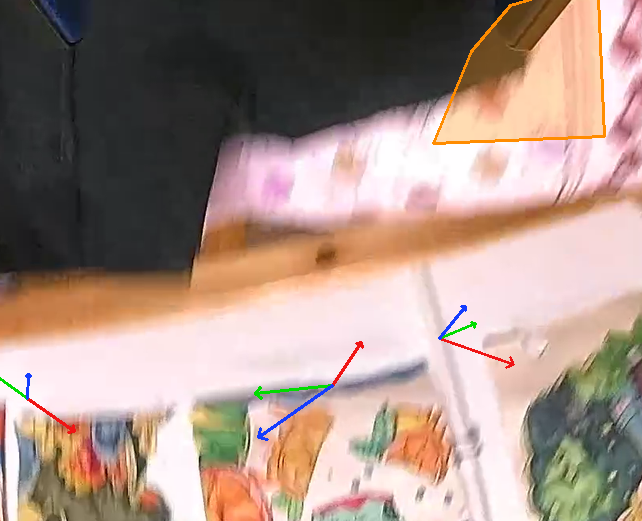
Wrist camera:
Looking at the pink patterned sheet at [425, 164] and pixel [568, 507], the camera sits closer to the pink patterned sheet at [425, 164].
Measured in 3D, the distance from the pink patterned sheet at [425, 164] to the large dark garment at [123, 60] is 182 mm.
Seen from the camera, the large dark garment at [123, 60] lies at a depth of 221 mm.
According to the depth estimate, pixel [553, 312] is 497 mm from the camera.
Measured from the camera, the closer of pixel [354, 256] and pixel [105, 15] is pixel [105, 15].
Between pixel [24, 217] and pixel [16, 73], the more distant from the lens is pixel [24, 217].
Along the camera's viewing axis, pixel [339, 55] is 215 mm out.
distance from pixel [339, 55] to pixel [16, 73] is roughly 180 mm
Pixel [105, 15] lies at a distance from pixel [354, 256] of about 344 mm.
